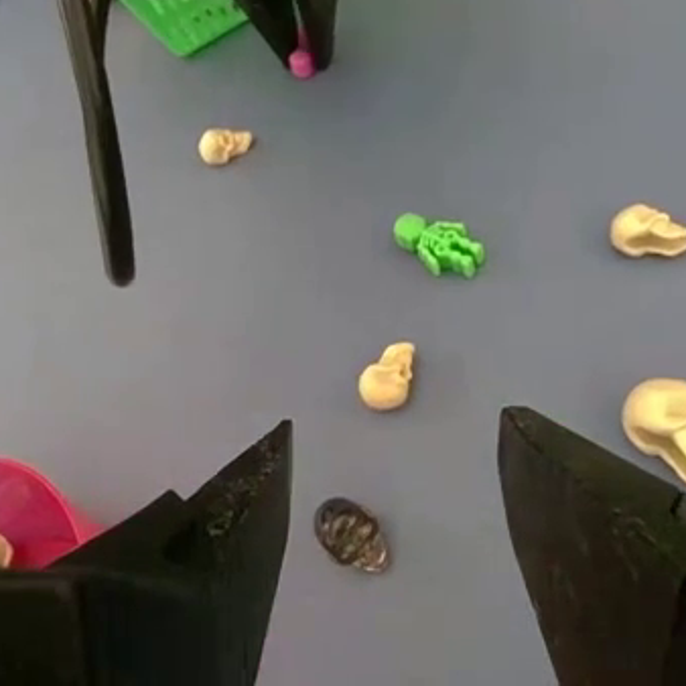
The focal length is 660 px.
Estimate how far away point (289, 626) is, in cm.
19.9
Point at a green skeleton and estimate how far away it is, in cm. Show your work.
Position in the image: (451, 252)
Edges: (396, 239), (483, 255)
Apparent size = √((483 - 396)² + (255 - 239)²) = 88 px
Real size ≈ 3.3 cm
Depth = focal length × real size / apparent size = 660 × 3.3 / 88 = 24.8 cm
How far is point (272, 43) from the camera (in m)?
0.309
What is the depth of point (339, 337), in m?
0.241
